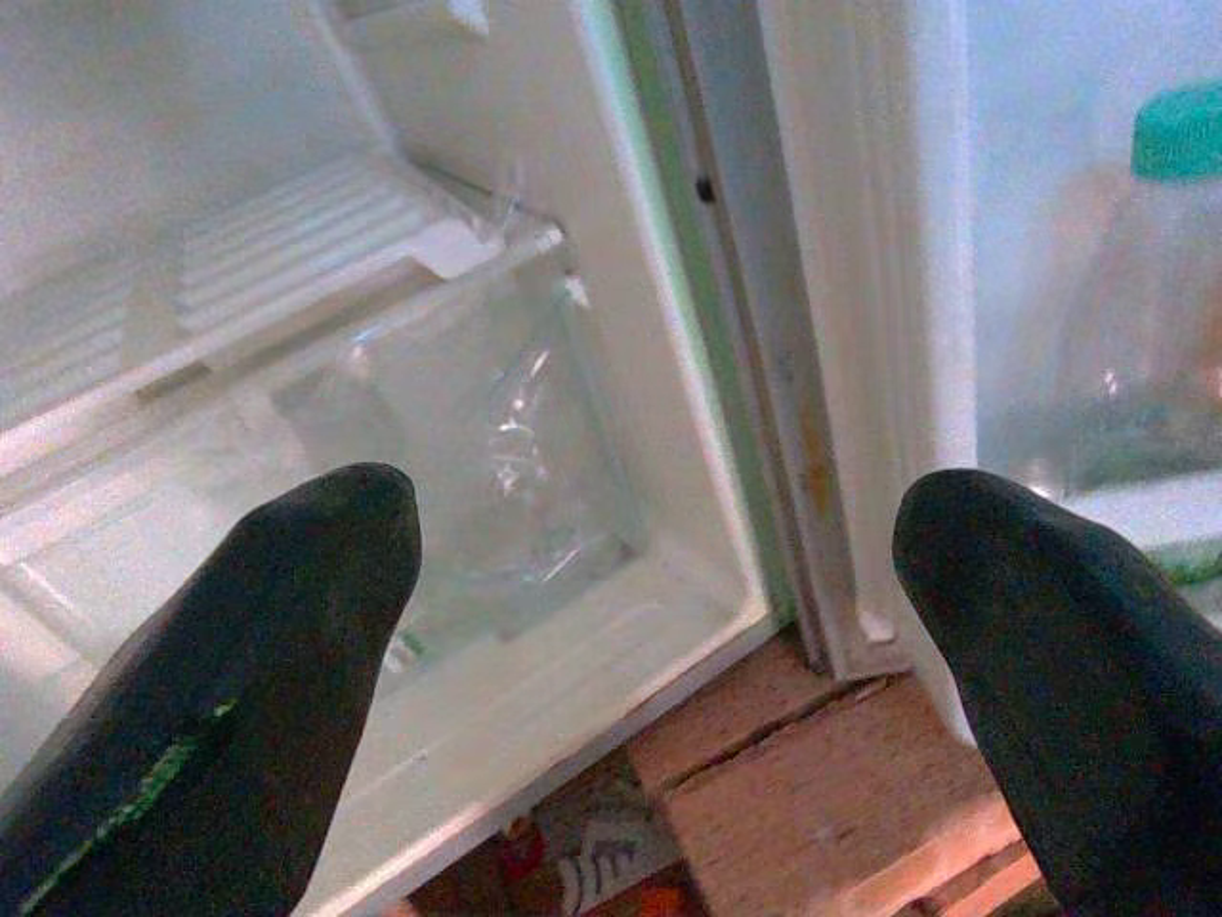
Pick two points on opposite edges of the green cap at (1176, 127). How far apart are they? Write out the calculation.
Physical span: about 2.5 cm
Edge pixels: (1176, 88), (1176, 180)
Span in pixels = 180 - 88 = 92 px
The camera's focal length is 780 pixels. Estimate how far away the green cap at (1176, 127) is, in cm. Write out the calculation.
Distance = focal length * physical span / span in pixels = 780 * 2.5 / 92 = 21.2 cm
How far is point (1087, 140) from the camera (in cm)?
22.7
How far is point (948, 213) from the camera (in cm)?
17.1
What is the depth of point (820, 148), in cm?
20.8
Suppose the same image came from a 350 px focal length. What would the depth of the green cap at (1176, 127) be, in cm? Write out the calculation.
Distance = focal length * physical span / span in pixels = 350 * 2.5 / 92 = 9.5 cm
